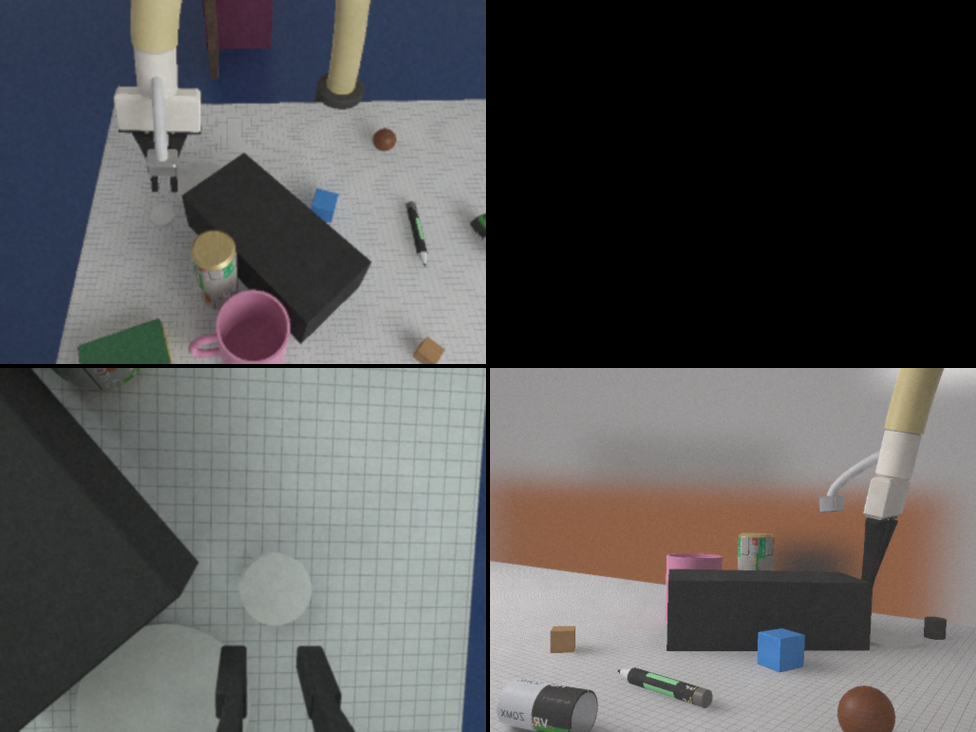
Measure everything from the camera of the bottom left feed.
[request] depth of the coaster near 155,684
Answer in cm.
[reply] ~16.6 cm
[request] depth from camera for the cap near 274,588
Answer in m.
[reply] ~0.159 m
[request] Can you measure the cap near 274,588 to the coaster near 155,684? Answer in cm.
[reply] ~8.2 cm
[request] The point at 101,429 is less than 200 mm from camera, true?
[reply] yes
